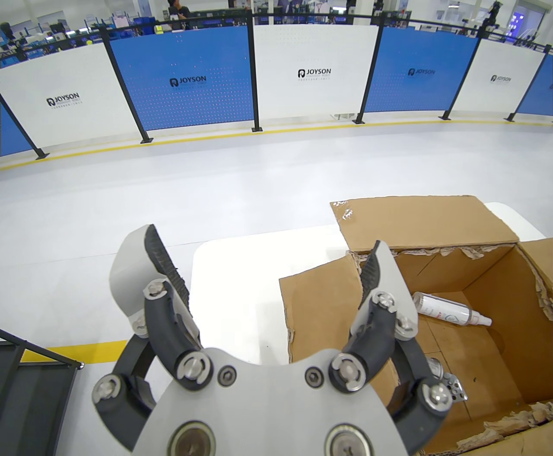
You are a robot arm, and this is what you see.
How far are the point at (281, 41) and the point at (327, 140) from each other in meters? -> It comes to 1.15 m.
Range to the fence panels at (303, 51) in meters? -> 2.19 m or so.
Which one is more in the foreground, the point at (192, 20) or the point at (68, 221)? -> The point at (68, 221) is closest.
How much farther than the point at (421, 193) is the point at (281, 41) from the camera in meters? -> About 0.32 m further away.
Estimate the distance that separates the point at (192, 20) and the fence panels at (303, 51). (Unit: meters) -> Approximately 1.18 m.
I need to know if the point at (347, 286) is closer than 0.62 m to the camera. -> Yes.
